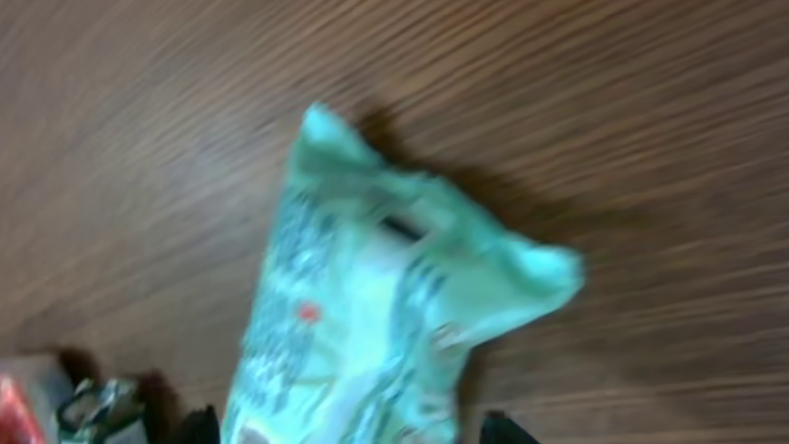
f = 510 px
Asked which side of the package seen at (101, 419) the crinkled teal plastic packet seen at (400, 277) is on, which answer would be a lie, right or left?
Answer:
left
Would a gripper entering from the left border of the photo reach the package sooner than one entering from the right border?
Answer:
yes
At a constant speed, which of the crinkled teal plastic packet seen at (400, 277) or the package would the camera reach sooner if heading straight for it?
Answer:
the crinkled teal plastic packet
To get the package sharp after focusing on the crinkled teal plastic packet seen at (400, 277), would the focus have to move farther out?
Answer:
yes
